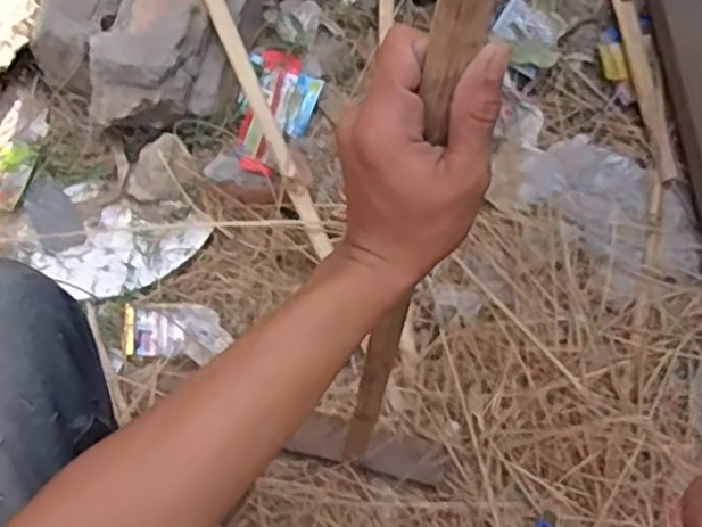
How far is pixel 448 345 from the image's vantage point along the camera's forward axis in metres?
0.931

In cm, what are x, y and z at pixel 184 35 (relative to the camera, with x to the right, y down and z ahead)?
(-20.8, -27.2, 94.0)

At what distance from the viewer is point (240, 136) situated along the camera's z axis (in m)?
1.038

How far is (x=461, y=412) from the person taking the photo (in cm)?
89.1

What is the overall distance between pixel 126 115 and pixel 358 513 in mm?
567

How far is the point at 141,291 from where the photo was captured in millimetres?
936

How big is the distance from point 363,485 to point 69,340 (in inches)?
20.19

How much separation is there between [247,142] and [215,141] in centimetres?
5.3

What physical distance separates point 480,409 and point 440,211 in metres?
0.539

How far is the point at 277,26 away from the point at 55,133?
34.4cm

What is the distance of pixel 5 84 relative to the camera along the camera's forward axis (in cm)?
103.7

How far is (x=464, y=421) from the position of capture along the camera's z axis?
0.881m

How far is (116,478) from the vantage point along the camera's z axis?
0.353 meters

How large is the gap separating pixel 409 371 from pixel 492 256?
17.8 cm

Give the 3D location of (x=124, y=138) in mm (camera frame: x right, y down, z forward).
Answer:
(-310, -165, 1015)

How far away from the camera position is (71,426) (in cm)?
43.0

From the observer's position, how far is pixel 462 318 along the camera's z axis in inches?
36.99

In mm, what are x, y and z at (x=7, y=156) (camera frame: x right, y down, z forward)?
(-476, -145, 1012)
